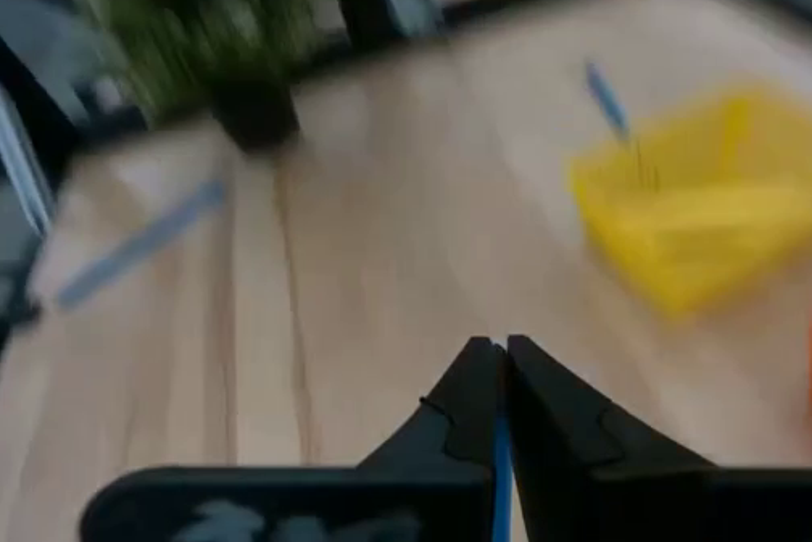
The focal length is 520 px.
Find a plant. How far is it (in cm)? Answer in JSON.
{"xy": [207, 31], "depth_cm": 37.4}
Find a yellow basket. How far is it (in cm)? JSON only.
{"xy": [737, 220], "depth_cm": 32.7}
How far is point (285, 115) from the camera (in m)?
0.486
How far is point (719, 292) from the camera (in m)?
0.310
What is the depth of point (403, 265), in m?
0.374
